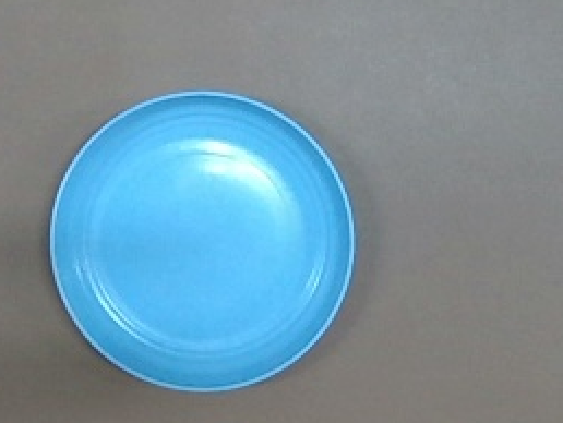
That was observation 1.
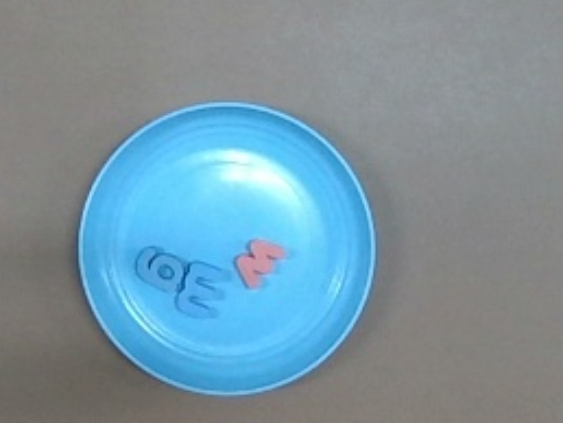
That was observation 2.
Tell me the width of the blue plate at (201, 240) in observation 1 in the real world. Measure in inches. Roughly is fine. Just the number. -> 8
